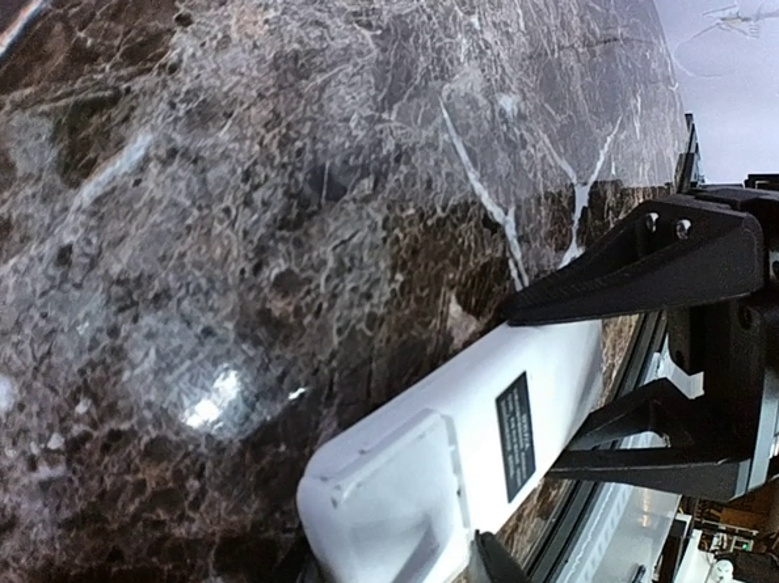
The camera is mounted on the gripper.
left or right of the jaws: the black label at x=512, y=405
right
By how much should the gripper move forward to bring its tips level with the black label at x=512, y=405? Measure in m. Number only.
0.035
